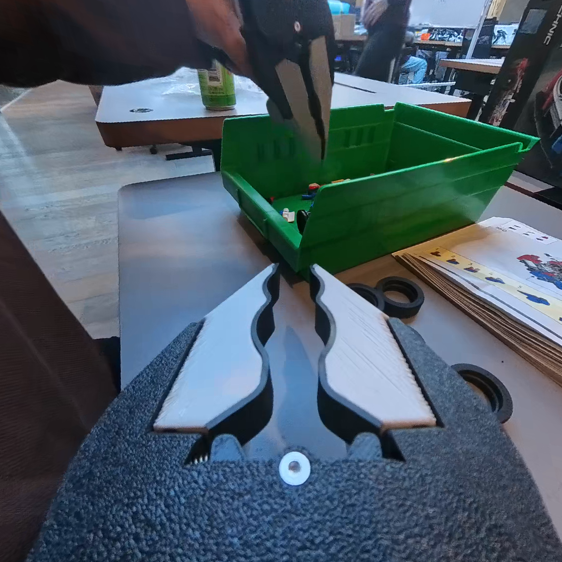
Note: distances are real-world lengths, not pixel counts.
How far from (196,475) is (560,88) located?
66.4 cm

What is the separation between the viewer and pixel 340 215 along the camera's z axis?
8.72 inches

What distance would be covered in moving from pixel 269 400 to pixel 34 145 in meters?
3.862

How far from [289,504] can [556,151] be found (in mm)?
639

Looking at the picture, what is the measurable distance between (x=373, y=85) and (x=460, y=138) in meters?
0.564

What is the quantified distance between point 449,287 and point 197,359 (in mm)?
248

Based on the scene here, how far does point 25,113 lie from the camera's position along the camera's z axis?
3764 mm

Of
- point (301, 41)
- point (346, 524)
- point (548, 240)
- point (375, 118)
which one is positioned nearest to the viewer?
point (346, 524)

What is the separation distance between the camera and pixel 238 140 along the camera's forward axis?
34.6 centimetres

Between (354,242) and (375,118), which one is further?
(375,118)

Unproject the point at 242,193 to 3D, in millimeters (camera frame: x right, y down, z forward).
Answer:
(-42, -97, 313)

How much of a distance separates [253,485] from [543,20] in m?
0.696

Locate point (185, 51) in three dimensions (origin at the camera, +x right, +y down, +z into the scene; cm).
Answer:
(-9.4, -22.8, 29.2)

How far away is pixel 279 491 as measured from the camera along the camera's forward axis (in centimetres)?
4.7

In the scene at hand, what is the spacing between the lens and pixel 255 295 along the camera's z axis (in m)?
0.110

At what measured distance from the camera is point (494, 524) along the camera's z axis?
0.040m

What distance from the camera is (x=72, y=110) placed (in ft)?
12.770

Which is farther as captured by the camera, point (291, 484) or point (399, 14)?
point (399, 14)

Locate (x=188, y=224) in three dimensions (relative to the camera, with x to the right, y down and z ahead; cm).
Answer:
(-11.6, -7.0, 35.9)

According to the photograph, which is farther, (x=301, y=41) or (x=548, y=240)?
(x=548, y=240)

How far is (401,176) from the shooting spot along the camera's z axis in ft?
0.719

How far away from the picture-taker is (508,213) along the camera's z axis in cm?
36.8

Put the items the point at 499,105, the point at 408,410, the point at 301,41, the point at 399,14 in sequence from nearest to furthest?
the point at 408,410, the point at 301,41, the point at 499,105, the point at 399,14
